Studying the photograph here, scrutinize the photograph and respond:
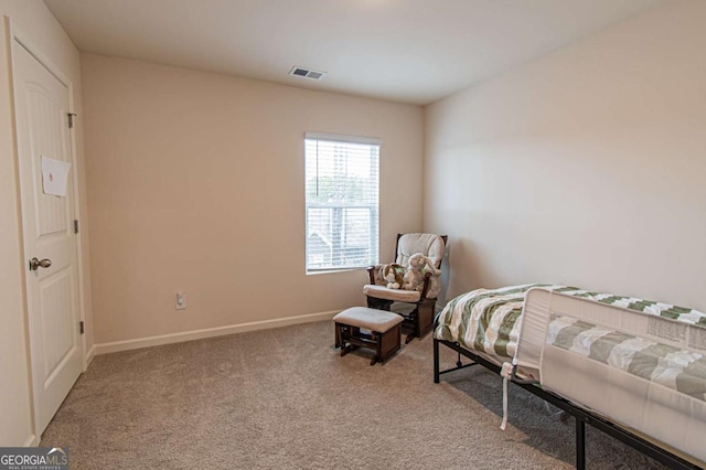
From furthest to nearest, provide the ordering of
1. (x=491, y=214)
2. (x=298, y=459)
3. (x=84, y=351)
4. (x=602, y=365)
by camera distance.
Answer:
(x=491, y=214)
(x=84, y=351)
(x=298, y=459)
(x=602, y=365)

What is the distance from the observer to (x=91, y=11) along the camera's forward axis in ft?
7.66

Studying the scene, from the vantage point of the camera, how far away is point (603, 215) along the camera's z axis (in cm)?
257

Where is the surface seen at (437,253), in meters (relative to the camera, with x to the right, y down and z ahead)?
(0.91, 0.20, 3.82)

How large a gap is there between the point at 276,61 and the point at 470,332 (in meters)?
2.70

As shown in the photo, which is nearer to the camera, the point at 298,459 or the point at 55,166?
the point at 298,459

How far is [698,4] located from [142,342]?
4.69m

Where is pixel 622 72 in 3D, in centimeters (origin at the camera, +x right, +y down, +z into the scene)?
(185, -112, 243)

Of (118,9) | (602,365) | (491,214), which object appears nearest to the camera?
(602,365)

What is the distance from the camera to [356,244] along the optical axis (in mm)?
4246

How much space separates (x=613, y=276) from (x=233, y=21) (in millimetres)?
3221

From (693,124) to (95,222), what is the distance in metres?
4.36

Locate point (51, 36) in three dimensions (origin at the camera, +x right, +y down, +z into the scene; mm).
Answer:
(-1964, -1289, 2309)

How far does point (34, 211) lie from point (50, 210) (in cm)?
26

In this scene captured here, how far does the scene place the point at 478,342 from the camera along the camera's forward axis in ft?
7.05

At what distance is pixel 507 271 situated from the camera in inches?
134

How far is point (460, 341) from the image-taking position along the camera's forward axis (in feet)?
7.56

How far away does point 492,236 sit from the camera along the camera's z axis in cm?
355

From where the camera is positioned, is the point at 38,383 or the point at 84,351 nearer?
the point at 38,383

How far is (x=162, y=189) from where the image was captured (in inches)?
128

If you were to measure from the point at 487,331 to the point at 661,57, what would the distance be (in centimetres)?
205

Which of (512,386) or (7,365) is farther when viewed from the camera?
(512,386)

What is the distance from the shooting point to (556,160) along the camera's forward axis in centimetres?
291
